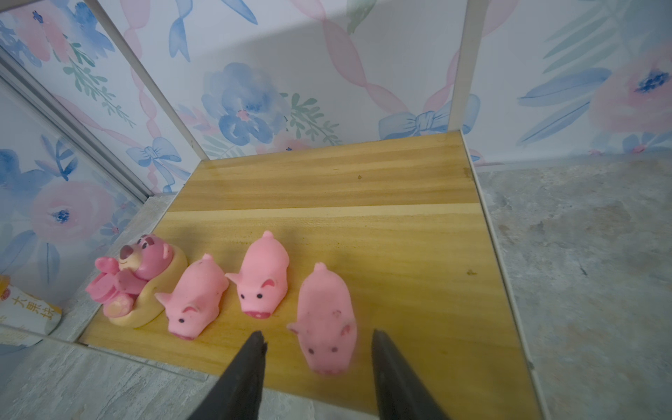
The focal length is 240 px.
| the small pink plastic pig at (325, 326) offset from the jaw tips along pointing direction (cm) | 1.6 |
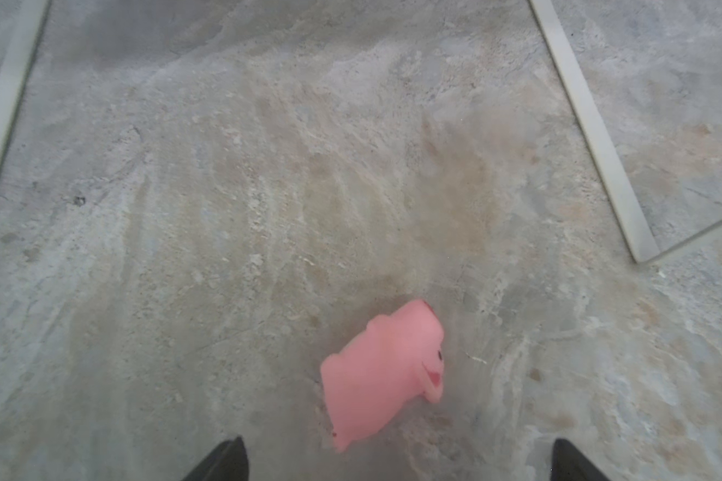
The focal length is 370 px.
| the small pink pig at (387, 367) offset from the jaw tips along pointing direction (cm) | 2.3 |
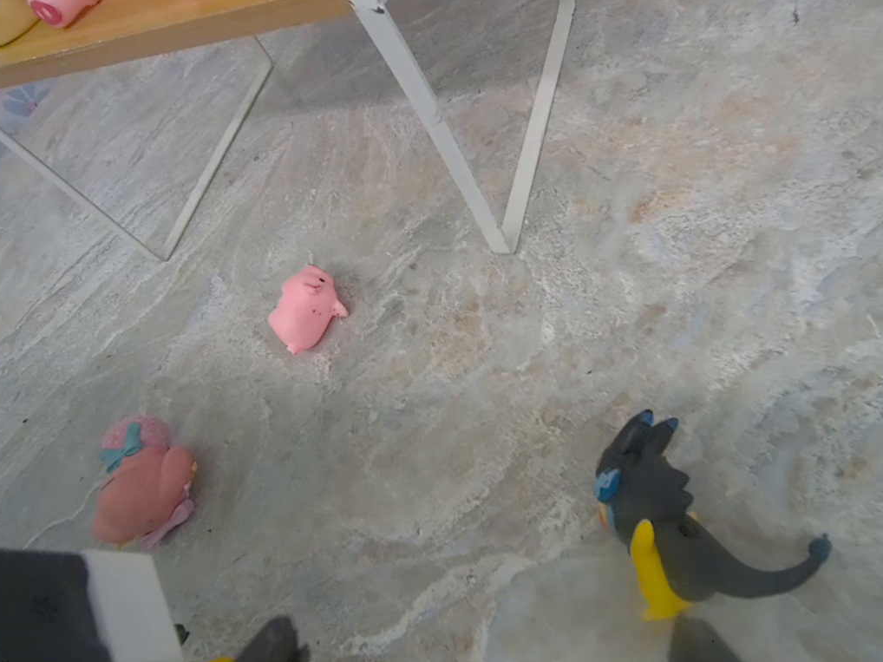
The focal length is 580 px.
| the blue bow at (115, 456) offset from the jaw tips along pointing direction (cm) | 19.2 |
